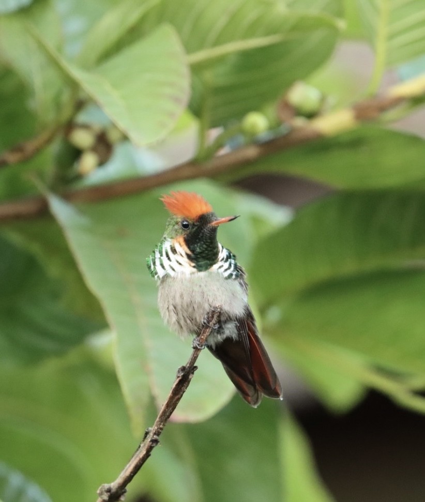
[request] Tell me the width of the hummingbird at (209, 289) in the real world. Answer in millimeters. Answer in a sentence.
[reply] I'd say 27 millimetres.
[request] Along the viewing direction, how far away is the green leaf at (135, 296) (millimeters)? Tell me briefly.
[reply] Roughly 501 millimetres from the viewpoint.
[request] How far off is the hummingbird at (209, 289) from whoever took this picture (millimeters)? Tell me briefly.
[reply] About 330 millimetres.
